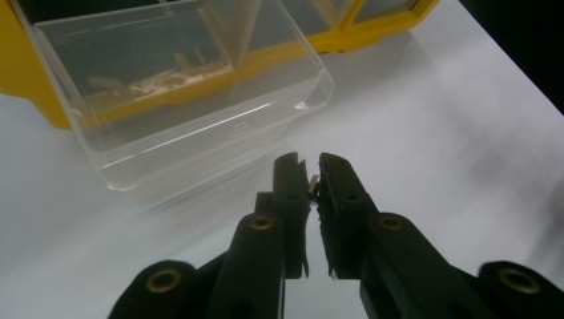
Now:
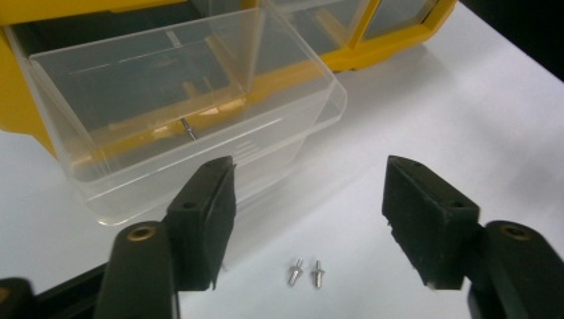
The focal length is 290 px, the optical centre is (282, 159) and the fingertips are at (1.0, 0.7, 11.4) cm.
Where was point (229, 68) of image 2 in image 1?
[221, 41]
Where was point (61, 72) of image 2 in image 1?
[63, 41]
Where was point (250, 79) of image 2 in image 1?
[242, 55]
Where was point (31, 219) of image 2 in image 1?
[31, 178]
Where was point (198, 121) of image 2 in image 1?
[190, 93]
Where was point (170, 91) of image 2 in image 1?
[162, 61]
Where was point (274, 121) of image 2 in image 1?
[266, 105]
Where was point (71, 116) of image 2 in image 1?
[68, 83]
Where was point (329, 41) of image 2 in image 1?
[319, 22]
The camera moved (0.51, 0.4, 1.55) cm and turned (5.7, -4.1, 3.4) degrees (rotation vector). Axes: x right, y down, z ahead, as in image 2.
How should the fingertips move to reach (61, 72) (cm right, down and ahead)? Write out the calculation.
In image 1: (63, 41)
Lens distortion: small
Without the rotation = (63, 41) rotated by (-5.7, 4.1, -3.4) degrees = (95, 90)
Disparity in x = 95 - 61 = 34 px
Pixels from centre = 95 - 282 = -187 px
Depth = (focal length · move right - pixels from centre · move ahead) / disparity = (290 · 0.51 - (-187) · 1.55) / 34 = (147.9 - (-289.85)) / 34 = 437.75 / 34 = 12.9 cm
Right of the camera = (x - centre x) · depth / focal length = (61 - 282) · 12.9 / 290 = -9.8 cm
Down from the camera = (y - centre y) · depth / focal length = (72 - 159) · 12.9 / 290 = -3.9 cm
From the fingertips = (right, down, depth) - fingertips = (-9.8, -3.9, 12.9) - (1.0, 0.7, 11.4) = (-10.8, -4.6, 1.5) cm
Is that point where the fingertips would close? no
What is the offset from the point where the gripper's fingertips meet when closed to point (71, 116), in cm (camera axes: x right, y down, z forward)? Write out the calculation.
In image 1: (68, 83)
Lens distortion: small
Without the rotation = (68, 83) rotated by (-5.7, 4.1, -3.4) degrees = (99, 127)
Disparity in x = 99 - 71 = 28 px
Pixels from centre = 99 - 282 = -183 px
Depth = (focal length · move right - pixels from centre · move ahead) / disparity = (290 · 0.51 - (-183) · 1.55) / 28 = (147.9 - (-283.65)) / 28 = 431.55 / 28 = 15.4 cm
Right of the camera = (x - centre x) · depth / focal length = (71 - 282) · 15.4 / 290 = -11.2 cm
Down from the camera = (y - centre y) · depth / focal length = (116 - 159) · 15.4 / 290 = -2.3 cm
From the fingertips = (right, down, depth) - fingertips = (-11.2, -2.3, 15.4) - (1.0, 0.7, 11.4) = (-12.2, -3.0, 4.0) cm
Is that point where the fingertips would close? no
